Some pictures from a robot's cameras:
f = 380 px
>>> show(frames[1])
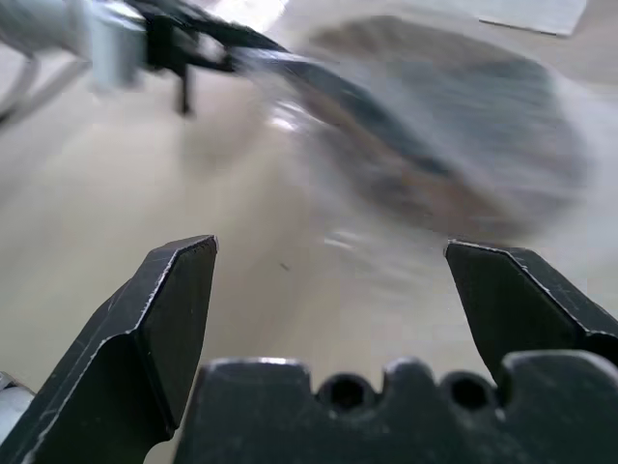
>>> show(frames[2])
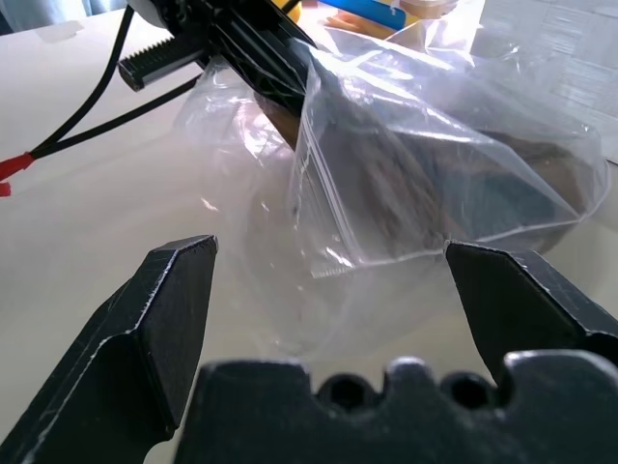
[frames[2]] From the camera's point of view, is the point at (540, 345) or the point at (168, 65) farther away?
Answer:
the point at (168, 65)
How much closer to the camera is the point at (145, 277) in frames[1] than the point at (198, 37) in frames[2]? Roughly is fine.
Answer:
0.09 m
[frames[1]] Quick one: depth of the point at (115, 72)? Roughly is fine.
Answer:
0.24 m
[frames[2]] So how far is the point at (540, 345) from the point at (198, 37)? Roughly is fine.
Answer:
0.16 m
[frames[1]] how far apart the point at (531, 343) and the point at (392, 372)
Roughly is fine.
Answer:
0.03 m
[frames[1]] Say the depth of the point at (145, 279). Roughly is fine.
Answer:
0.07 m
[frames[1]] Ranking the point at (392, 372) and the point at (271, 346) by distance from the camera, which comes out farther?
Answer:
the point at (271, 346)
